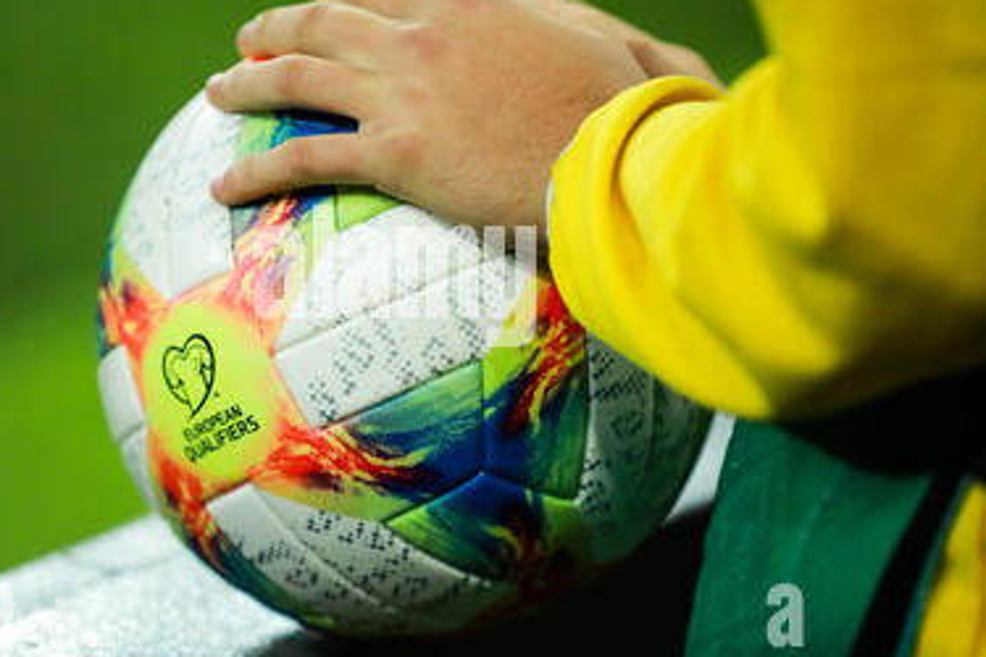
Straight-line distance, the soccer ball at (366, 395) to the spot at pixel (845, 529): 7.2 in.
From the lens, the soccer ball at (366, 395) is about 25.4 in away.
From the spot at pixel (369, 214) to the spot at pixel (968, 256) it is 9.6 in.
